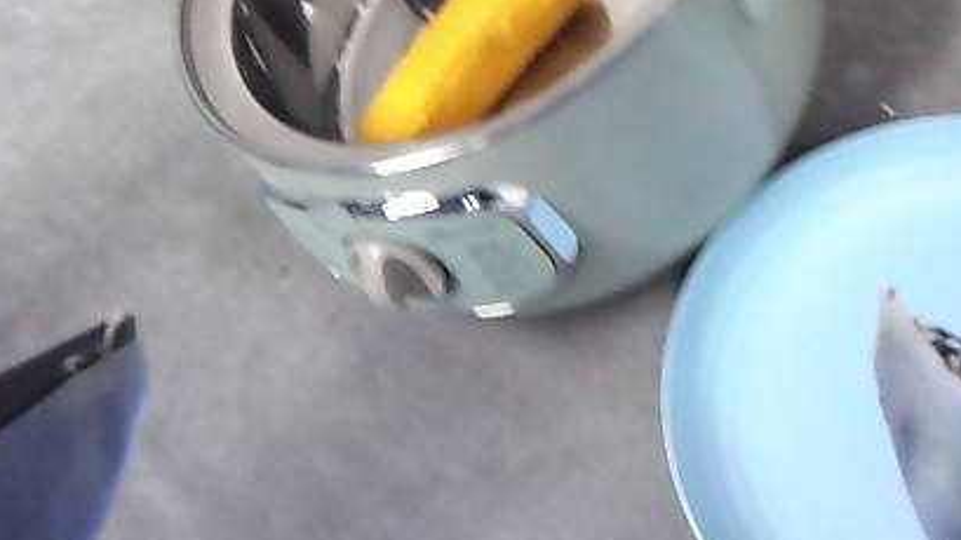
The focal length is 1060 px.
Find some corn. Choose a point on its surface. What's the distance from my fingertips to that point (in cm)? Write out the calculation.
Where the fingertips would meet: pixel (518, 343), depth ≈ 13.4 cm
Corn: pixel (473, 34), depth ≈ 42.7 cm
Ahead = object depth − fingertip depth = 42.7 − 13.4 = 29.3 cm
Right of the fingertips ≈ -1.8 cm
Down from the fingertips ≈ -6.9 cm
Distance = √(ahead² + right² + down²) = √(29.3² + (-1.8)² + (-6.9)²) = 30.2 cm
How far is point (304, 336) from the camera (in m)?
0.490
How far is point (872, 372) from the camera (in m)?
0.377
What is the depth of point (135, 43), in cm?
66.2
